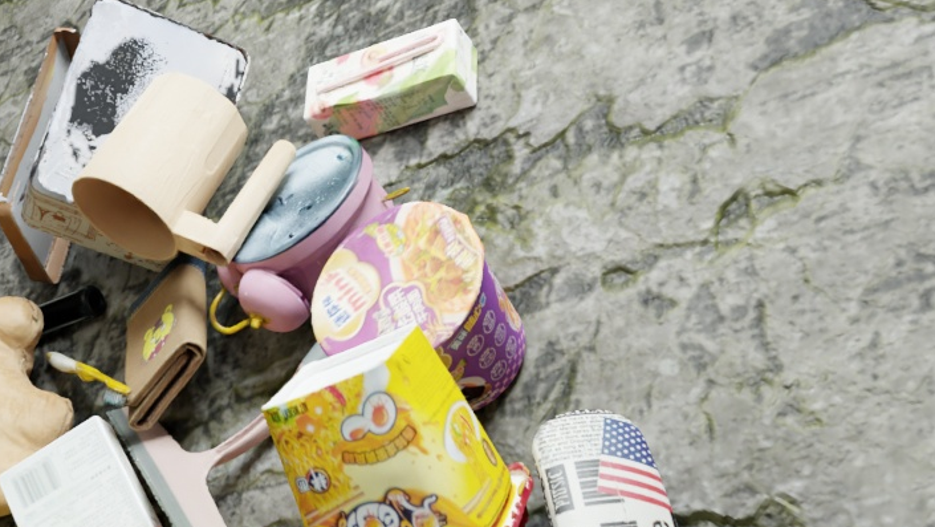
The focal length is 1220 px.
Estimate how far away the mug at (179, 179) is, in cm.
83.3
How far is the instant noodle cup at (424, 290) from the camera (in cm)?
73.2
